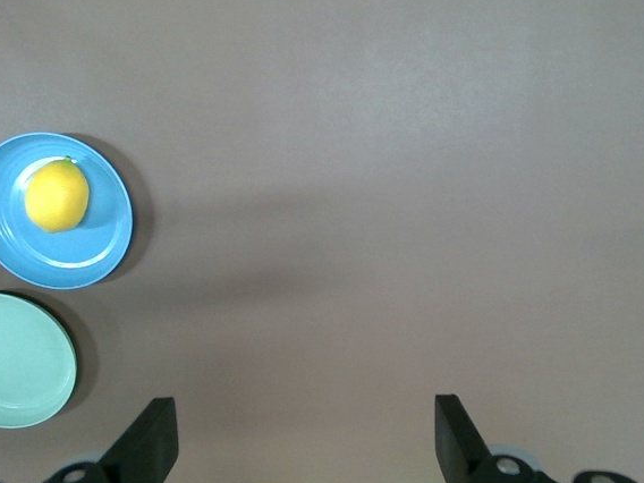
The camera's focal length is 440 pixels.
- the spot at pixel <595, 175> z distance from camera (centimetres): 54.3
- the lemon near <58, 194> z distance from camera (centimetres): 51.4
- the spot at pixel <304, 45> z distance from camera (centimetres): 52.6
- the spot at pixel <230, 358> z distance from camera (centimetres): 61.5
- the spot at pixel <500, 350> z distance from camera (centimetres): 59.7
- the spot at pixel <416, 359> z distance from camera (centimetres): 60.5
